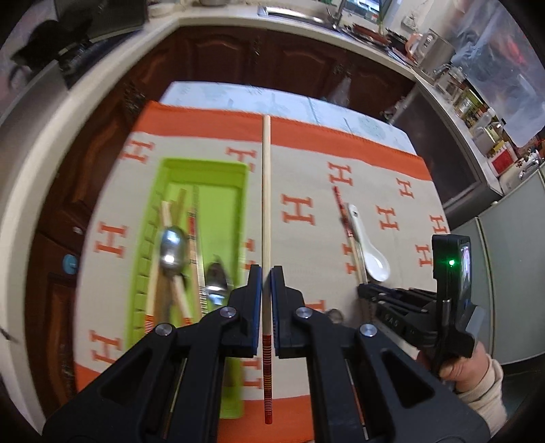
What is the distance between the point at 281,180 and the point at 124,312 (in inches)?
11.37

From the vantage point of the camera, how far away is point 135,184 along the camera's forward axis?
0.865 feet

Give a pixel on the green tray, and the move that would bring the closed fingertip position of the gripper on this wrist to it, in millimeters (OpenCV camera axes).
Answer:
[208, 177], offset (-80, -85, 146)

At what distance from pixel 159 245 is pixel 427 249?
18.03 inches

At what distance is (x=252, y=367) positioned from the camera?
0.20 m

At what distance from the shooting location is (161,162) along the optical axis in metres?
0.24

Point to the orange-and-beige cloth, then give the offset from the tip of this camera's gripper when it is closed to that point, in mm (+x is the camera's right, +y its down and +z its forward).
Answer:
[307,170], offset (66, -106, 206)

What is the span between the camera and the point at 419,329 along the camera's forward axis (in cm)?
12.5

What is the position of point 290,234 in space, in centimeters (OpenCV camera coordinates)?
(3.2, 2.7, 28.2)

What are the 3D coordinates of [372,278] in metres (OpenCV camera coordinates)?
(0.155, 0.096, 0.272)

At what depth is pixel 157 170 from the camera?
0.766 feet

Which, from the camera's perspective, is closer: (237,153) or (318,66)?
(237,153)

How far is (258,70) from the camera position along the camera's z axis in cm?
73.9

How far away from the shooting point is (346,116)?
456 mm

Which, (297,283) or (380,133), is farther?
(380,133)

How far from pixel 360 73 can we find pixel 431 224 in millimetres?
761

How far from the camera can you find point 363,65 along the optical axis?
68.5cm

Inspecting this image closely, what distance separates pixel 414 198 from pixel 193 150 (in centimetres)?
44.8

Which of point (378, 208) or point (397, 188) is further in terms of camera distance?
point (397, 188)
